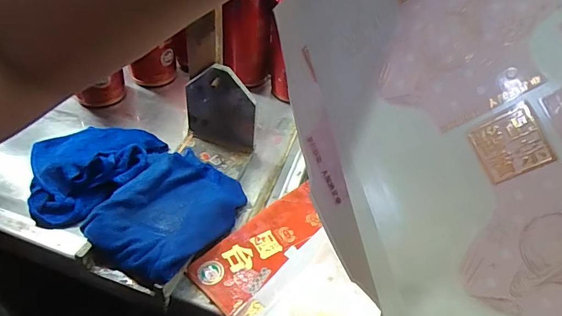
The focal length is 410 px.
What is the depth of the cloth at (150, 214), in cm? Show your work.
Edge pixels: (35, 143), (215, 241)
Real size ≈ 24.7 cm
Size in pixels = √((215 - 35)² + (241 - 143)²) = 205 px
Distance from the camera = focal length · real size / size in pixels = 410 · 24.7 / 205 = 49.4 cm
